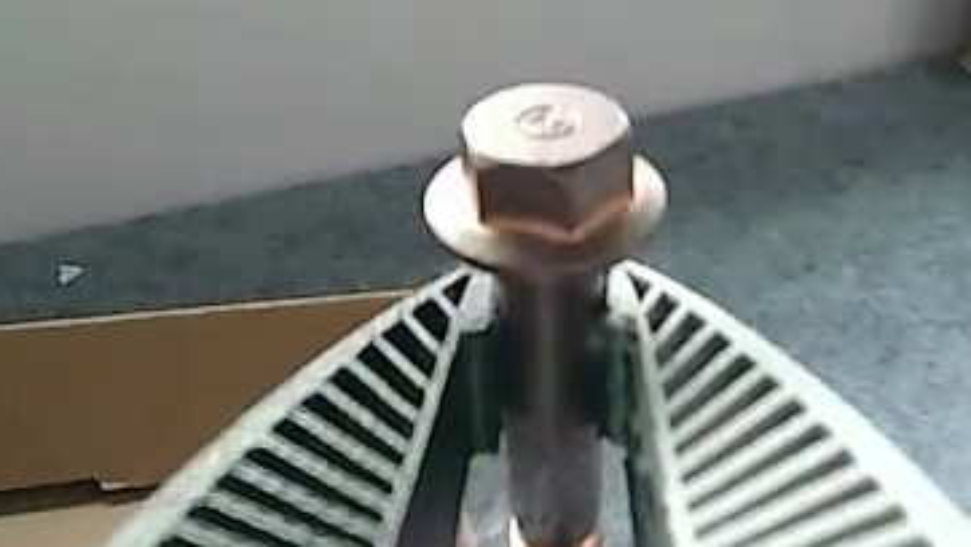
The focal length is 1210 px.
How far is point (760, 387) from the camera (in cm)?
10.6
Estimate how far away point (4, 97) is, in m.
0.47
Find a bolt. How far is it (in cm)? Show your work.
Location: (545, 146)
Endpoints: (462, 163), (634, 163)
Size in pixels = 634 - 462 = 172 px
Actual size ~ 1.6 cm
Depth = focal length * actual size / size in pixels = 1210 * 1.6 / 172 = 11.3 cm
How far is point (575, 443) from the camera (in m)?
0.12
